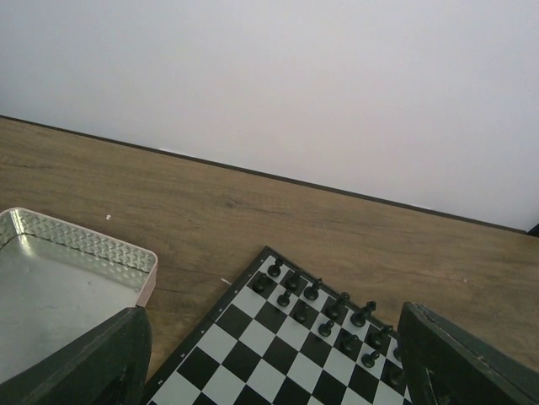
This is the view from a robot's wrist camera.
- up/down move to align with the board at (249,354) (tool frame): 22.2 cm down
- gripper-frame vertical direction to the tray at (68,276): down
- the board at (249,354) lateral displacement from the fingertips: 2.6 cm to the left
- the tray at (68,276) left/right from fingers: 23.0 cm to the left
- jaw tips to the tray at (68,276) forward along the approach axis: 22.7 cm
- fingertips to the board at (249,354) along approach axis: 18.1 cm
